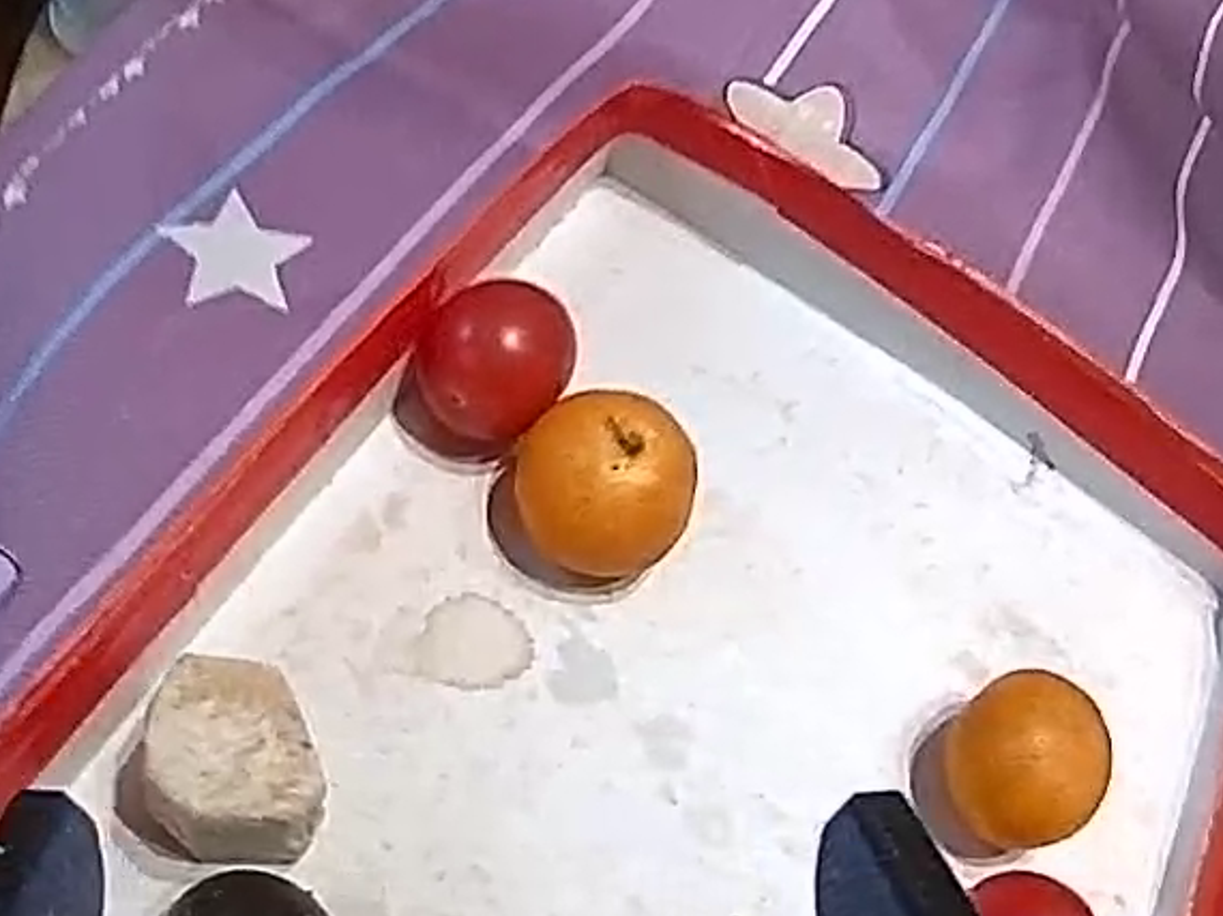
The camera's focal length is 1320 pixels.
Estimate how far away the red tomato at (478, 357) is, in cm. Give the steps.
Actual size ≈ 2.8 cm
Edges: (432, 311), (539, 417)
Size in the image = √((539 - 432)² + (417 - 311)²) = 151 px
Depth = focal length × actual size / size in the image = 1320 × 2.8 / 151 = 24.5 cm
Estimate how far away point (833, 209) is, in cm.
28.6
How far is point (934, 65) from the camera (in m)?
0.353
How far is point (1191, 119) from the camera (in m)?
0.386
